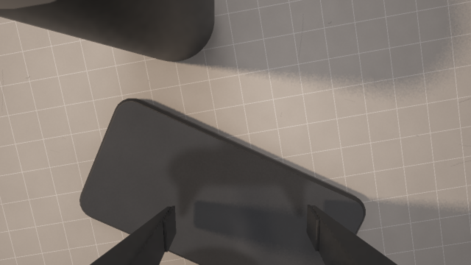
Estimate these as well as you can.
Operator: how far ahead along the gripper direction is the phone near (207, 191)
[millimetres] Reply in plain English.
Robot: Along where the gripper points, the separation between its tips and the phone near (207, 191) is 11 millimetres.
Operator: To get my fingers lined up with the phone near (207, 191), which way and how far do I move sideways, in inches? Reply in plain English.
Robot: Seen from the wrist camera, the phone near (207, 191) is offset from the fingertips by 0.7 inches left.
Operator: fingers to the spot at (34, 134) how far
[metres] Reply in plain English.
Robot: The gap between the jaw tips and the spot at (34, 134) is about 0.127 metres.
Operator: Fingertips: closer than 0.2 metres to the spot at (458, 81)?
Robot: yes
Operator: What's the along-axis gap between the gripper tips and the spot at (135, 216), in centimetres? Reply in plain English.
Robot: The spot at (135, 216) lies ahead of the gripper tips, along the gripper axis, by 1.0 centimetres.
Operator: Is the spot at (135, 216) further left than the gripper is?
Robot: yes
